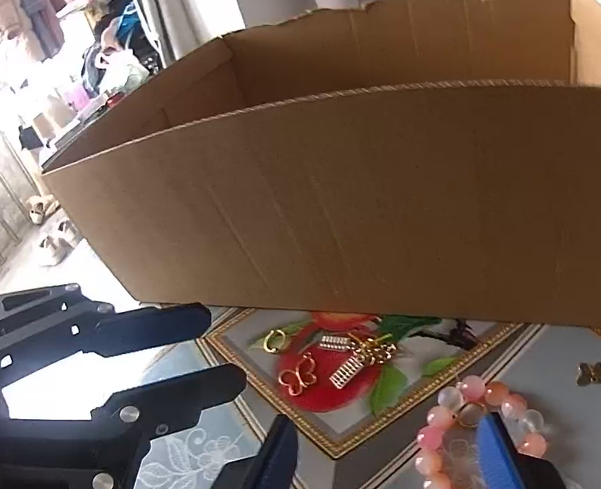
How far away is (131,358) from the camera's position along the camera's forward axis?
238 millimetres

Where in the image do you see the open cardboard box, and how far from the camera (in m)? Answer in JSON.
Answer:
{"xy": [381, 203], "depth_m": 0.143}

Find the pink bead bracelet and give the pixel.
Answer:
[449,454]

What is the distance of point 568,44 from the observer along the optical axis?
23.9 cm

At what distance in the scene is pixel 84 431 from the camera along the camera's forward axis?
112 mm

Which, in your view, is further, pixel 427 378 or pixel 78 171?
pixel 78 171

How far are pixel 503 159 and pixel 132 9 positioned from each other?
2.140 meters

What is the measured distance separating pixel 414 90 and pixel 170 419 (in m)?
0.130

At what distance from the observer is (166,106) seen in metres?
0.299

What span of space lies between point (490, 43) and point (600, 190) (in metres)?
0.220

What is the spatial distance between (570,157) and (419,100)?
4.7 cm

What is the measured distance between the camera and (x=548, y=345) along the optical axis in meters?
0.150

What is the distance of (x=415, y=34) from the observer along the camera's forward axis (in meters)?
0.290

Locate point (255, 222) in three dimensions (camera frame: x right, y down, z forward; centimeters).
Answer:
(-1.9, -1.0, 17.4)

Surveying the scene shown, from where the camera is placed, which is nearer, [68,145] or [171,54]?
[68,145]

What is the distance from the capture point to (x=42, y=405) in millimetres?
241

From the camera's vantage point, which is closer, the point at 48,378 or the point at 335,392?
the point at 335,392

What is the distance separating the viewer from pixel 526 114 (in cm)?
9.9

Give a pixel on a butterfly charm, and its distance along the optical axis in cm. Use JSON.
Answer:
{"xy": [596, 374], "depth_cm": 13.0}

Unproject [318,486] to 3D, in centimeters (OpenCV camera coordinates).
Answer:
(0.4, 9.2, 14.2)
